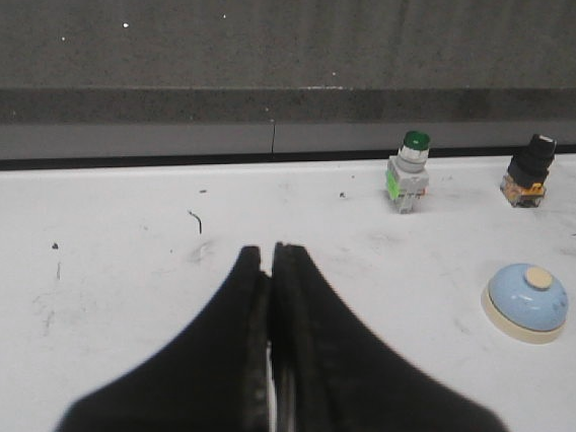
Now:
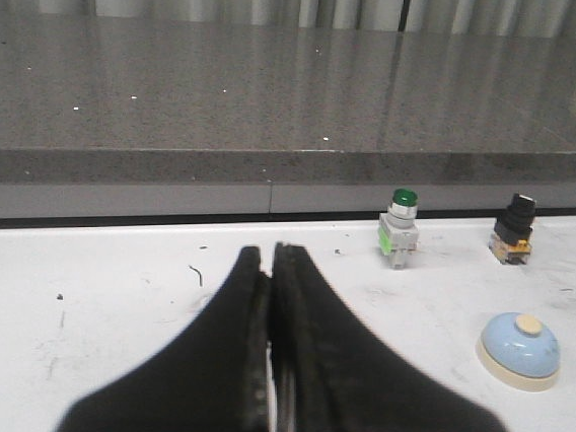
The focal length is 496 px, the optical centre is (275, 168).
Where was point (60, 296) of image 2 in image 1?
[55, 245]
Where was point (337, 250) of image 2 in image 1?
[342, 194]
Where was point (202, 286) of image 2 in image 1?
[201, 233]
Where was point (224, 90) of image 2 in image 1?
[224, 16]
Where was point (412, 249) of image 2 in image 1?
[420, 194]
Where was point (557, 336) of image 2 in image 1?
[566, 287]
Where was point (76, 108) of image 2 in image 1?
[63, 38]
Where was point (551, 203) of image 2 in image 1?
[570, 139]
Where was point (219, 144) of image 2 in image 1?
[217, 81]
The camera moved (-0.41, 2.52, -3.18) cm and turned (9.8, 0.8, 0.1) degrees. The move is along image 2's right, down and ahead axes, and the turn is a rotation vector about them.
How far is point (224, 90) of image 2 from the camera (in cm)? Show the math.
Match in image 1: (224, 16)
Lens distortion: small
With the camera's turn undone = (224, 16) rotated by (-9.8, -0.8, -0.1) degrees = (219, 105)
Parallax in y = 105 - 90 = 15 px
Pixels from centre = 105 - 168 = -63 px
Depth = (focal length * move down - pixels from centre * move ahead) / parallax = (496 * 2.52 - (-63) * (-3.18)) / 15 = (1249.92 - 200.34) / 15 = 1049.58 / 15 = 70.0 cm
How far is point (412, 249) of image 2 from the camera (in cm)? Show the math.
Match in image 1: (420, 194)
Lens distortion: small
With the camera's turn undone = (420, 194) rotated by (-9.8, -0.8, -0.1) degrees = (416, 280)
Parallax in y = 280 - 249 = 31 px
Pixels from centre = 280 - 168 = 112 px
Depth = (focal length * move down - pixels from centre * move ahead) / parallax = (496 * 2.52 - 112 * (-3.18)) / 31 = (1249.92 - (-356.16)) / 31 = 1606.08 / 31 = 51.8 cm
